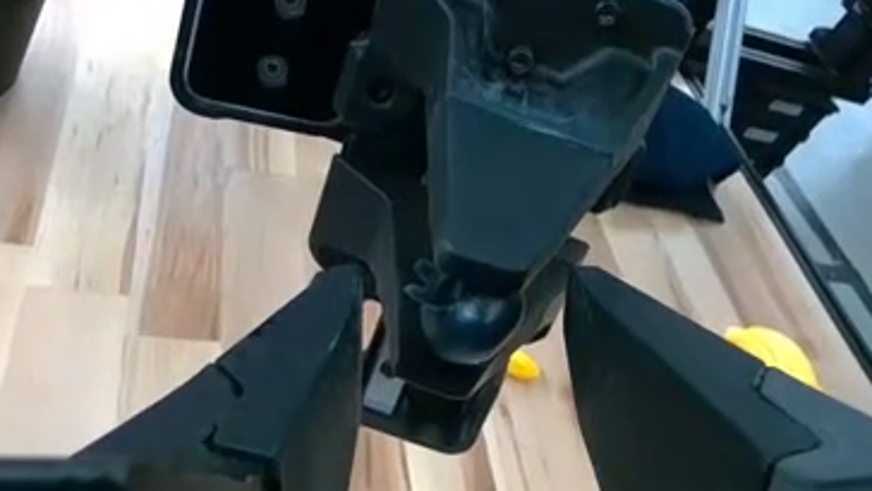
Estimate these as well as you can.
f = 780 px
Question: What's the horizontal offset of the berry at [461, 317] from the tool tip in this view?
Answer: left by 0.3 cm

